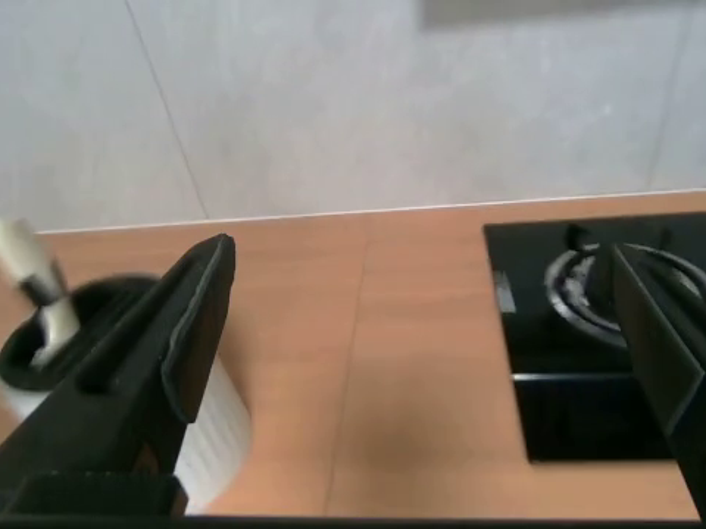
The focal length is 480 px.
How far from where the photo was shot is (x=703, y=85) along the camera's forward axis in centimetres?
66.6

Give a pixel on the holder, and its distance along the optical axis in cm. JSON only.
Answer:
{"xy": [216, 434], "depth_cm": 46.6}

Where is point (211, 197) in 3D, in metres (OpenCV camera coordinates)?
(-0.257, -0.122, 0.890)

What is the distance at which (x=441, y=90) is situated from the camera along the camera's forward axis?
71.1 cm

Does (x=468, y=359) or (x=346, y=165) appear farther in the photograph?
(x=346, y=165)

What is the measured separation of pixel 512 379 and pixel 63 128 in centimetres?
80.9

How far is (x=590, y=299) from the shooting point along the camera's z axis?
59.3cm

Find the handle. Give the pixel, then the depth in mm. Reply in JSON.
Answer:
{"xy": [25, 257], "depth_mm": 367}

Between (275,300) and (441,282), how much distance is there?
239 millimetres

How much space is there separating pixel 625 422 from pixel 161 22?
30.73 inches

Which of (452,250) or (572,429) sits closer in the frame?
(572,429)

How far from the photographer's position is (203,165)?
843 millimetres

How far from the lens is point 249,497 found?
0.47 meters

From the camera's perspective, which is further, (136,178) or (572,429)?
(136,178)

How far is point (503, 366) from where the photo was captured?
54.4 centimetres

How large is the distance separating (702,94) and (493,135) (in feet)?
1.01

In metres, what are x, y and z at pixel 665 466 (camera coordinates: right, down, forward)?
(0.293, 0.190, 0.429)

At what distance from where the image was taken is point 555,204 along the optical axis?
798 mm

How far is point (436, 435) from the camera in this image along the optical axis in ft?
1.60
